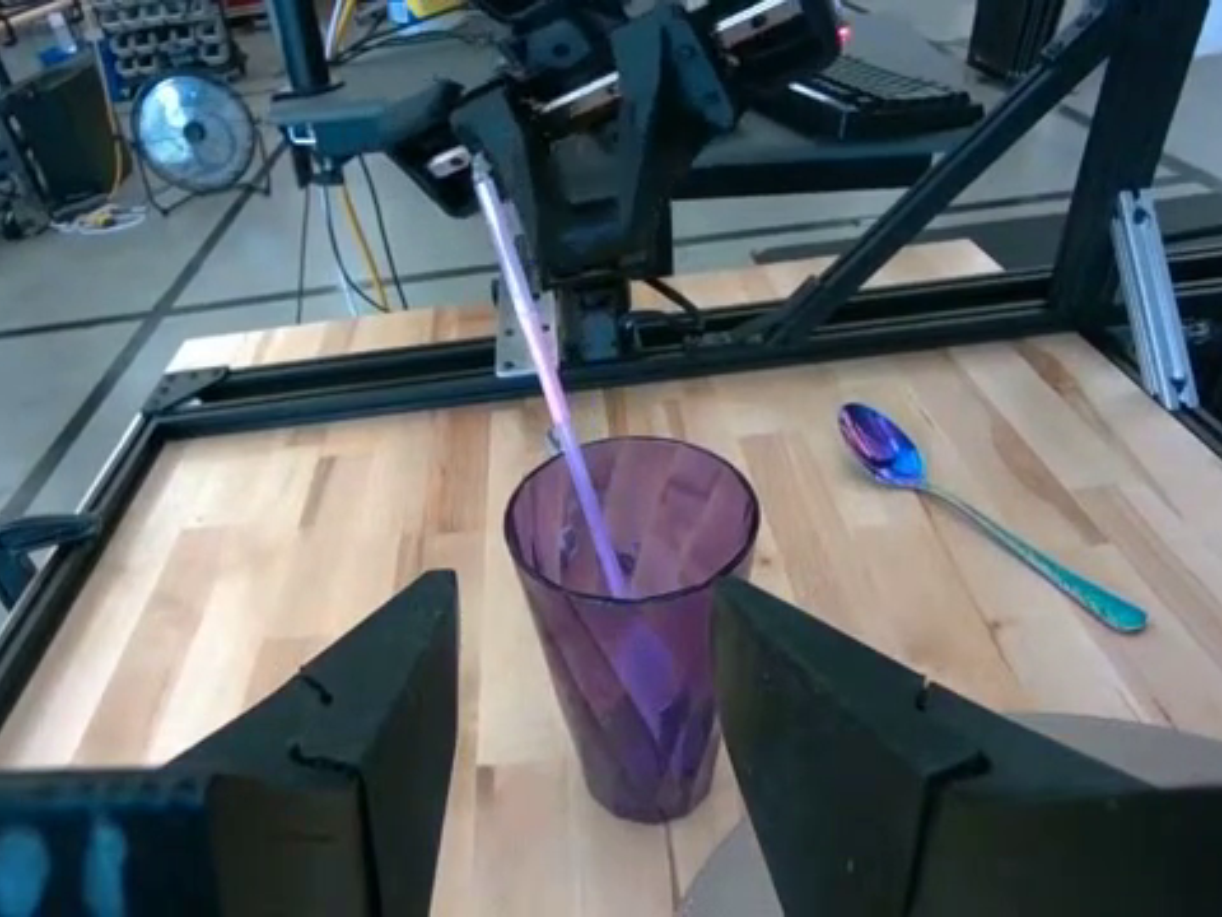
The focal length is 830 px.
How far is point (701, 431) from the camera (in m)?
0.586
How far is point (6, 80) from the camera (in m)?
3.655
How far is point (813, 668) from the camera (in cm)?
7.8
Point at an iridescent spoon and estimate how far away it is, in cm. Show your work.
Position in the image: (968, 510)
Edge pixels: (838, 416), (1125, 633)
Size in the image = √((1125 - 838)² + (633 - 416)²) = 360 px
Physical size ≈ 19.8 cm
Depth = focal length · physical size / size in the image = 830 · 19.8 / 360 = 45.6 cm
